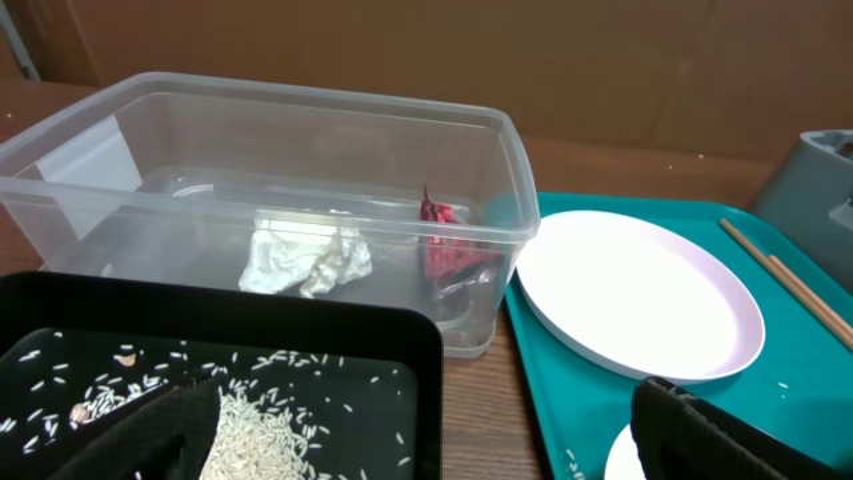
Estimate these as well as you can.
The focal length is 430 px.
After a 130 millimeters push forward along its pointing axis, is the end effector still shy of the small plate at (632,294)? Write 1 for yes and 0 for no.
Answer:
1
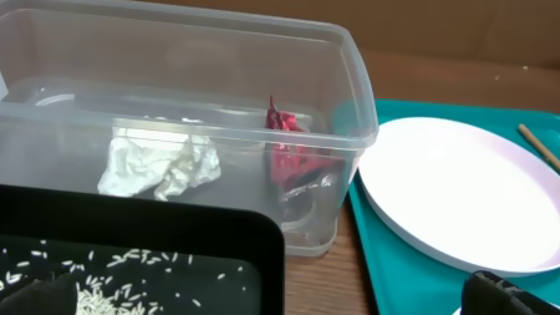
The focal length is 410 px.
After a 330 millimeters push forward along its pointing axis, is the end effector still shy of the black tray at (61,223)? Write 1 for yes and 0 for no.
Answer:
0
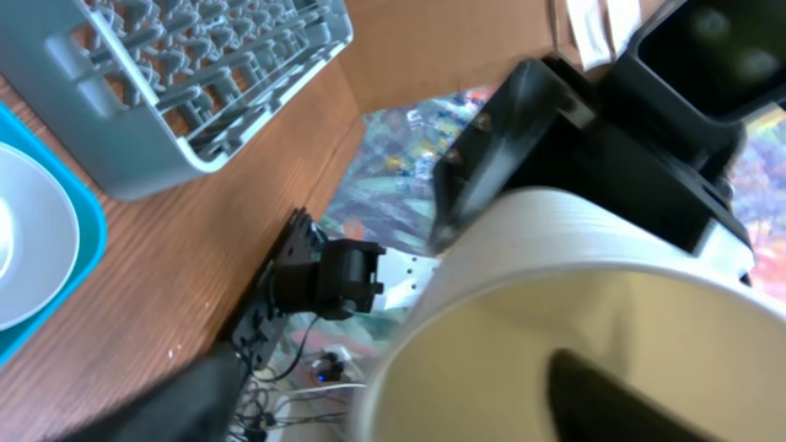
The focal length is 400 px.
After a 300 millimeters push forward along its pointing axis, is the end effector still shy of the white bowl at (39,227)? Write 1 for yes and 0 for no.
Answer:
0
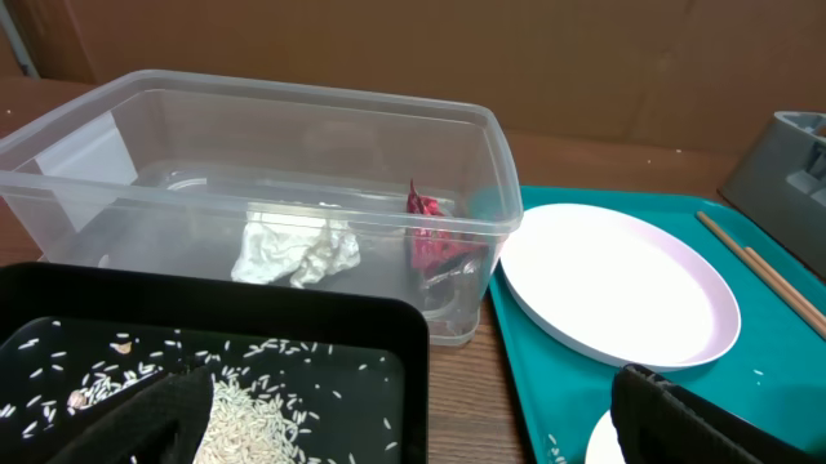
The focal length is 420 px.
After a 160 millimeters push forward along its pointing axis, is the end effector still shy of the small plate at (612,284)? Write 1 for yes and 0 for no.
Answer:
1
